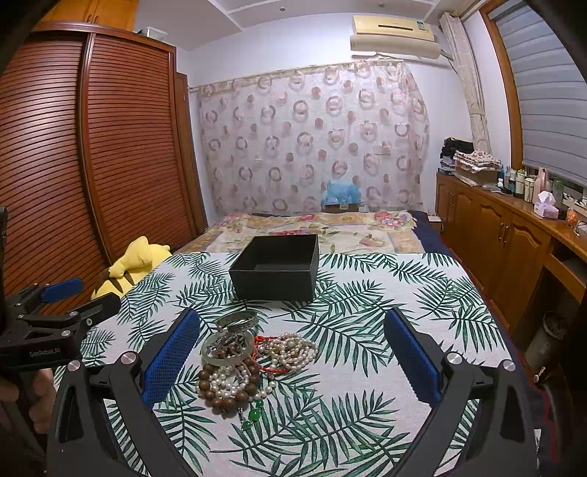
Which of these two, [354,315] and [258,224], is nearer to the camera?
[354,315]

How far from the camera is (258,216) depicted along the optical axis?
5.383 ft

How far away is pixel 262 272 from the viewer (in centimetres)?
33.0

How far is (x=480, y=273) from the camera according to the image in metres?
1.167

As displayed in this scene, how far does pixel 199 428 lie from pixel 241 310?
0.652 ft

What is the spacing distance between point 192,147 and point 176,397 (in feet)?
8.200

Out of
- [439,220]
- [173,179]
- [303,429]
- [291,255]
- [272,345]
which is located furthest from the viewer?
[439,220]

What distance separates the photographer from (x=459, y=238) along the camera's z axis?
1.494 meters

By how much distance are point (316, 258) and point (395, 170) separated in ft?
6.358

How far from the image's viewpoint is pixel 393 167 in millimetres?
1906

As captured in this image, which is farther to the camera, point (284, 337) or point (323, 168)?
point (323, 168)

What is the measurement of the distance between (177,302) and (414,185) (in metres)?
2.199

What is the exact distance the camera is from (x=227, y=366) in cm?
23.9

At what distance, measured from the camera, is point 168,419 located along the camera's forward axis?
0.169m

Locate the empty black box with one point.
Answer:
(275,270)

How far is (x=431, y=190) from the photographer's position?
1916 mm

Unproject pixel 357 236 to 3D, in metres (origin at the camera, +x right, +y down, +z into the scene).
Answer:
(0.364, -0.061, 1.219)

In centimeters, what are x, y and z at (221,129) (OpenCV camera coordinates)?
(-73.8, -123.9, 206.4)

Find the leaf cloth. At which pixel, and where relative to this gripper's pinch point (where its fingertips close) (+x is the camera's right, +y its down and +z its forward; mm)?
(367, 330), offset (98, 73, 143)
